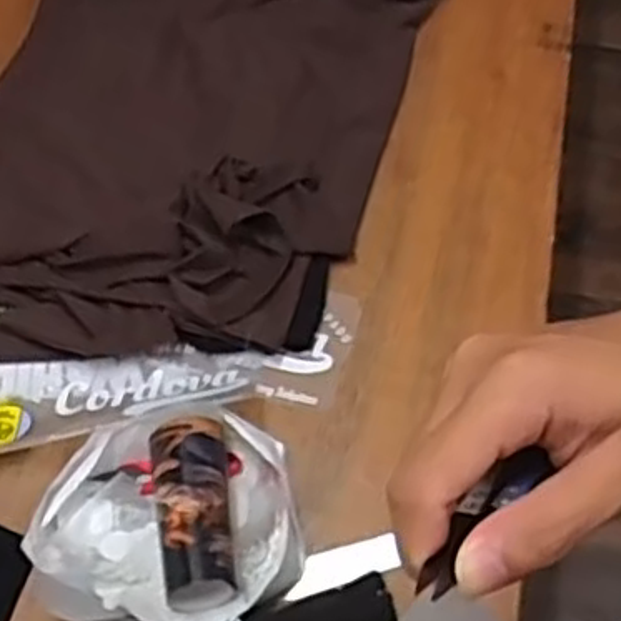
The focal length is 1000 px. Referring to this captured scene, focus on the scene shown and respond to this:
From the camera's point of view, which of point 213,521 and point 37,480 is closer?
point 213,521

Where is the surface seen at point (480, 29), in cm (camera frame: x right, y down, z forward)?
(16.9, -27.8, 102.6)

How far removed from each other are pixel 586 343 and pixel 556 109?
724mm

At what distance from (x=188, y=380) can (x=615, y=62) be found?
146.8cm

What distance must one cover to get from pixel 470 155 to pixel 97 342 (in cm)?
38.6

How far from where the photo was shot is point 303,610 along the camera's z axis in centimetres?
73.1

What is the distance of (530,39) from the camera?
102.0 cm

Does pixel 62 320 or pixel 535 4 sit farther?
pixel 535 4

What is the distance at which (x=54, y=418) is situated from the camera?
0.80 meters

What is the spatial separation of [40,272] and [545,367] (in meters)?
0.64

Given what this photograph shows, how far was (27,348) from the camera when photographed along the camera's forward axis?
847mm

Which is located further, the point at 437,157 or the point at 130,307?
the point at 437,157

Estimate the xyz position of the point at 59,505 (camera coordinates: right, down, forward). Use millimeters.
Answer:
(-190, 147, 745)

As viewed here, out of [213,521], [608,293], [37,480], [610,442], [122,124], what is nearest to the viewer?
[610,442]

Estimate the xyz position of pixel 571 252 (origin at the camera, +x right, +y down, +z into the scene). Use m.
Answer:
(0.465, -0.102, 1.803)

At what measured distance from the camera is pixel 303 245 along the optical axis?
860 millimetres

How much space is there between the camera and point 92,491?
77.5cm

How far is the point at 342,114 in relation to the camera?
0.95 meters

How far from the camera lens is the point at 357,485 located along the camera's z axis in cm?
80.2

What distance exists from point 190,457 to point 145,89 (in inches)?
16.03

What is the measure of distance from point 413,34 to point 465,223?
8.33 inches

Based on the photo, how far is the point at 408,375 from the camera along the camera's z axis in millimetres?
840

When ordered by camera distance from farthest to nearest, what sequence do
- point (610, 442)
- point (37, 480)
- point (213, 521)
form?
1. point (37, 480)
2. point (213, 521)
3. point (610, 442)
